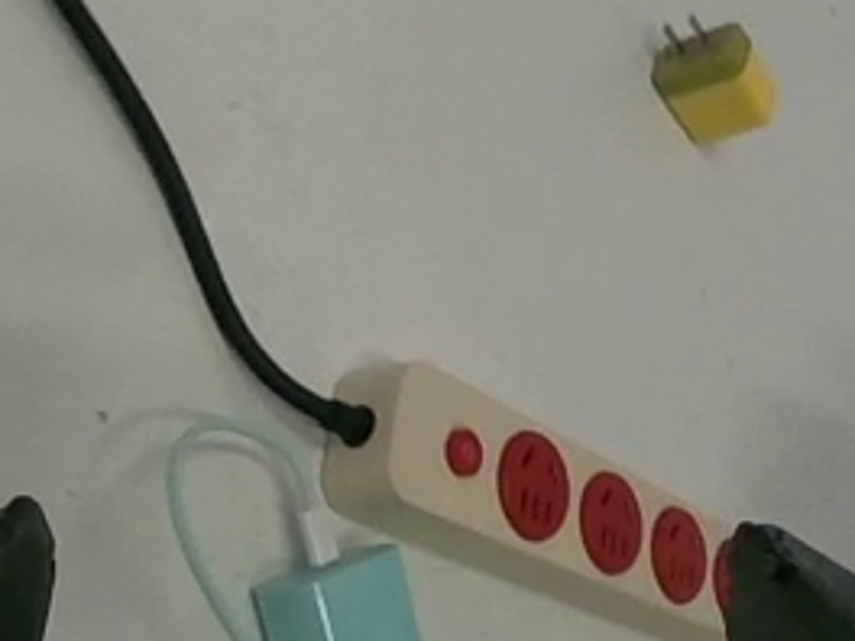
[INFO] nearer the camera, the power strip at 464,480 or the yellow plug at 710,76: The power strip.
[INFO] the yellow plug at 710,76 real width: 0.044m.
